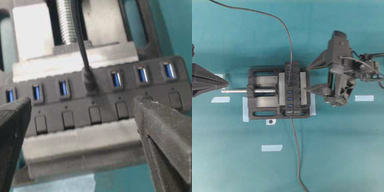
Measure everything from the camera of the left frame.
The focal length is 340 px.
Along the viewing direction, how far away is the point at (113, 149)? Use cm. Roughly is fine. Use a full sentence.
Looking through the camera, the point at (113, 149) is about 25cm away.
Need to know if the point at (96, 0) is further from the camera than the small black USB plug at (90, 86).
Yes
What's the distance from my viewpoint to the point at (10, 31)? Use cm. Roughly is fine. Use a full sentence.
The camera is separated from the point at (10, 31) by 34cm.
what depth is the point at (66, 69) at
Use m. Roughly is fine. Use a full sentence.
From the lens, the point at (66, 69) is about 0.27m away.
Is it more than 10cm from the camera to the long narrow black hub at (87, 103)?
Yes
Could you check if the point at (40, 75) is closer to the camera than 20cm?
No
